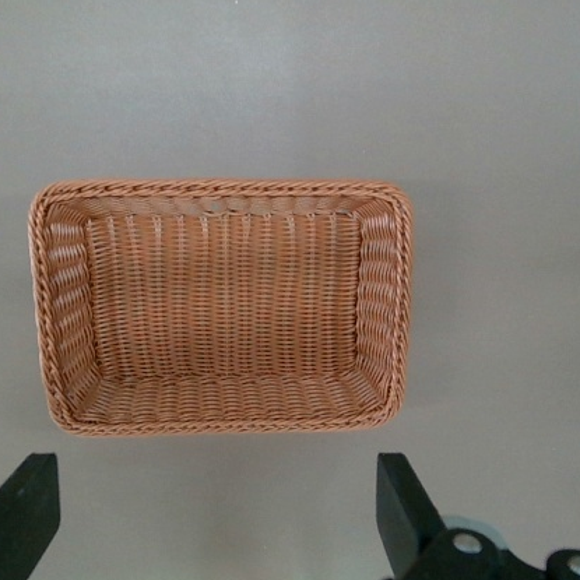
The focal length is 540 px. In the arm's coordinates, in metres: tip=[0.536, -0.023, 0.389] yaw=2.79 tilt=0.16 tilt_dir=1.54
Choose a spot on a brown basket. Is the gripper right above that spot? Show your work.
Brown basket: at (203, 306)
Spot straight below the gripper: (223, 231)
Gap right in the image ~ -0.023 m
Gap up in the image ~ -0.077 m
Image right, in the arm's axes = (cos(yaw), sin(yaw)) = (cos(2.79), sin(2.79)) = (-0.939, 0.344)
Image up, in the arm's axes = (-sin(yaw), cos(yaw)) = (-0.344, -0.939)
Move = gap right * image right + gap up * image up = -0.023 * (-0.939, 0.344) + (-0.077) * (-0.344, -0.939) = (0.048, 0.064) m
New position = tip + move = (0.536, -0.023) + (0.048, 0.064) = (0.584, 0.041) m
Length of the move = sqrt(0.048**2 + 0.064**2) = 0.080 m
Lined up (within 0.02 m)? 0.080 >= 0.02, so no
